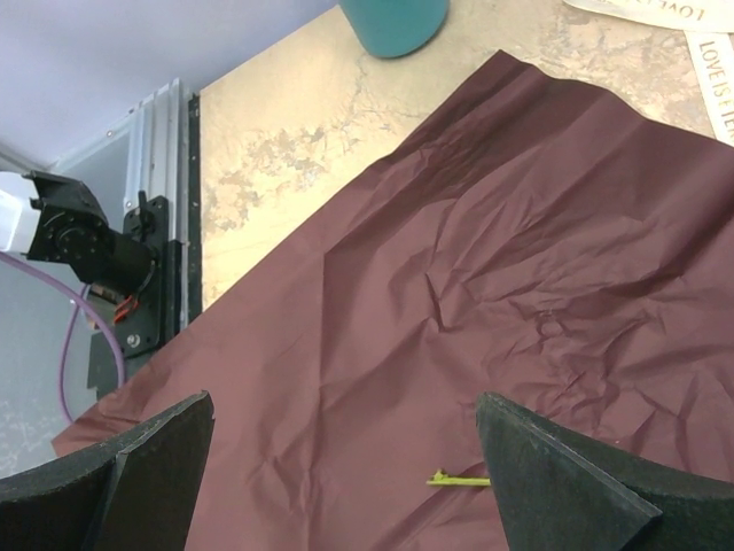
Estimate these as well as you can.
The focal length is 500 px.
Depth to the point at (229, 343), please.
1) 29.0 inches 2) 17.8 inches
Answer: 2
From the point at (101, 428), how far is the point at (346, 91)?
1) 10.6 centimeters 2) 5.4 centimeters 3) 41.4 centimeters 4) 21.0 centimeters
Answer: 3
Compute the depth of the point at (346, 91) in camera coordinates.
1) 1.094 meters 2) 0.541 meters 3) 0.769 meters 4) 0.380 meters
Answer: 2
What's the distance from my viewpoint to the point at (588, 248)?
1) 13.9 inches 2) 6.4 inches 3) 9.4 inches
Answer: 1
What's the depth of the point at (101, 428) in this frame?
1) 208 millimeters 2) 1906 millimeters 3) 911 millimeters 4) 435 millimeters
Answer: 4
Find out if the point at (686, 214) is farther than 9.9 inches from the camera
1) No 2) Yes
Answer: 2
